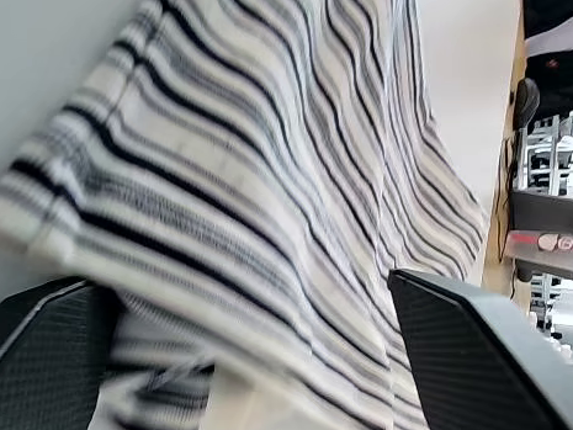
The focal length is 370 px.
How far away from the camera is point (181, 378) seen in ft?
0.298

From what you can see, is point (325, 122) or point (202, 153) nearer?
point (202, 153)

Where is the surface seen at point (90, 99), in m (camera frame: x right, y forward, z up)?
(-0.044, 0.084, 0.026)

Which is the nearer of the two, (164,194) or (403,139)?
(164,194)

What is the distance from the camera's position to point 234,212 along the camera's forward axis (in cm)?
9.6

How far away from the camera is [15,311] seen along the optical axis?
2.39 inches

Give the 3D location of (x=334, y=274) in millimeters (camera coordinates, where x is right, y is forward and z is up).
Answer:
(19, 152, -24)

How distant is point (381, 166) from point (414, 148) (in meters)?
0.075

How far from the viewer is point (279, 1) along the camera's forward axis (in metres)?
0.119

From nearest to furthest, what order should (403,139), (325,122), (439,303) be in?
(439,303) → (325,122) → (403,139)

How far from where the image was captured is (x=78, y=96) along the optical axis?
0.084 m

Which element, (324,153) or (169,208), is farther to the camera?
(324,153)

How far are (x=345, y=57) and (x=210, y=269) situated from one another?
11.3 centimetres

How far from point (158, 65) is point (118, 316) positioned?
6.2 centimetres

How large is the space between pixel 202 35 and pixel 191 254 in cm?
5.9

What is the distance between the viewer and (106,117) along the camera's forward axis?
85mm

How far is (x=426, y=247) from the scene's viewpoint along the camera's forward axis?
257 mm

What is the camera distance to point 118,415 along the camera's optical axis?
0.275 ft

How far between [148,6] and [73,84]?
30mm

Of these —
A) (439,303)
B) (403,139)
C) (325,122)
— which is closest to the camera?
(439,303)

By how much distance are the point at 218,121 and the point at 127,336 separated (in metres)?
0.058

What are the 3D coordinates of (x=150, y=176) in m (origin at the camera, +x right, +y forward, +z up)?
(-0.032, 0.087, 0.009)

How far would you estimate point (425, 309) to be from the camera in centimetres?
8.2
